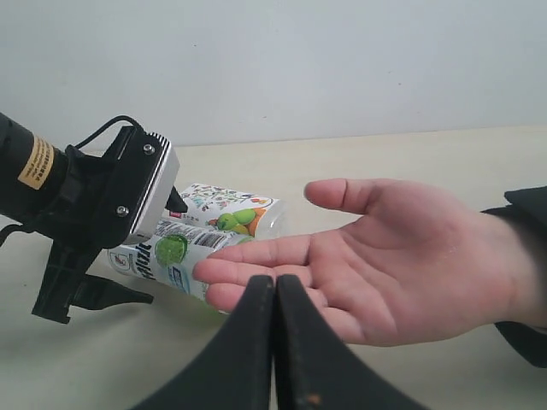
Query: how far the barcode near 208,239 from gripper fingers
In inches, please. Format: JSON
Result: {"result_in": 9.0}
